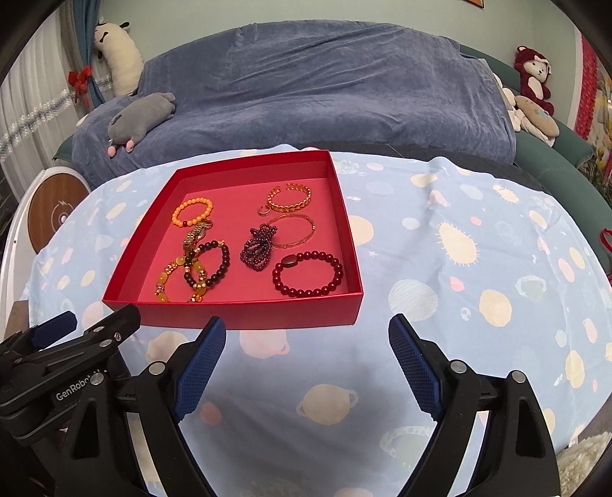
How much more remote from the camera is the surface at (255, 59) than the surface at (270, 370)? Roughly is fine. About 73 cm.
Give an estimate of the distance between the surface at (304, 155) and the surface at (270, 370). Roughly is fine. About 28 cm.
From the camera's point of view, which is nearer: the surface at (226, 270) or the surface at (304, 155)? The surface at (226, 270).
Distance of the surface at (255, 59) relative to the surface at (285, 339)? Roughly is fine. About 135 cm.
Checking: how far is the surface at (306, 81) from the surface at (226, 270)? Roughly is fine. About 112 cm.
